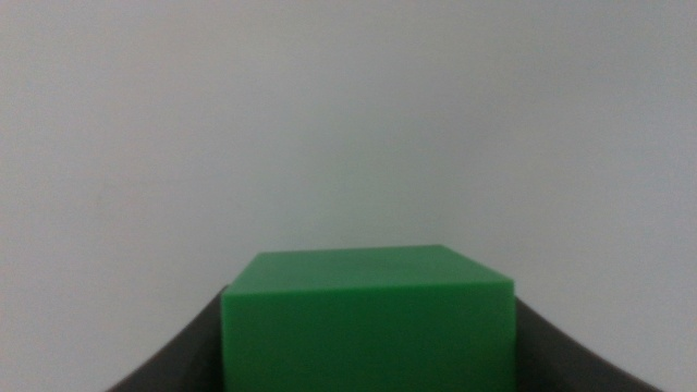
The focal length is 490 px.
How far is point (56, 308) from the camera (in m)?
0.16
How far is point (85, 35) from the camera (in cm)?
16.4
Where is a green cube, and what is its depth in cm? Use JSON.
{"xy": [376, 319], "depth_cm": 9.7}
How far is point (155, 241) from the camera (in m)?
0.17
